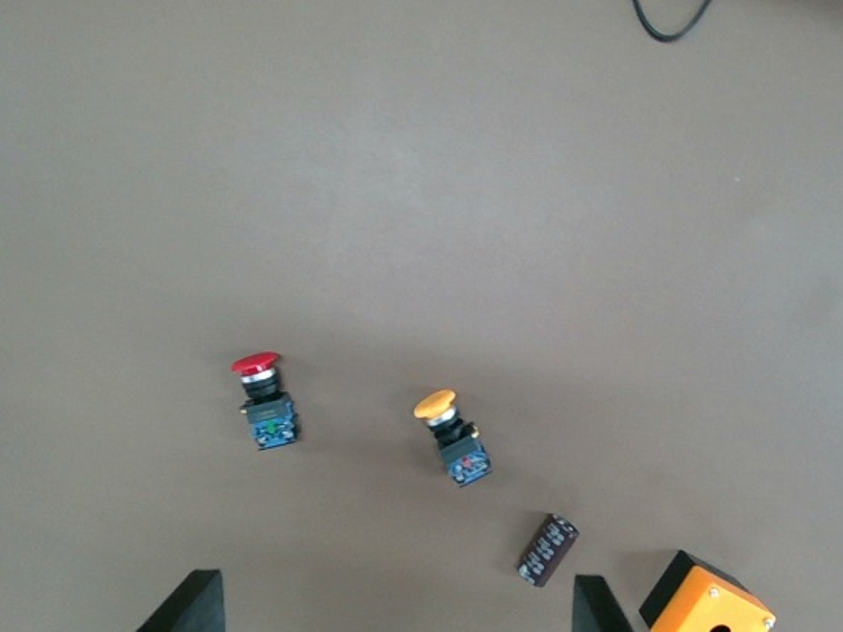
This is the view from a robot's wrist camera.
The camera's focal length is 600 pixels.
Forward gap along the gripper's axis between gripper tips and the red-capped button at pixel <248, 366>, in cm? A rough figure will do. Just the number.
33
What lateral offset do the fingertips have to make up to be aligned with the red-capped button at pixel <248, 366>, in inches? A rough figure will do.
left by 6
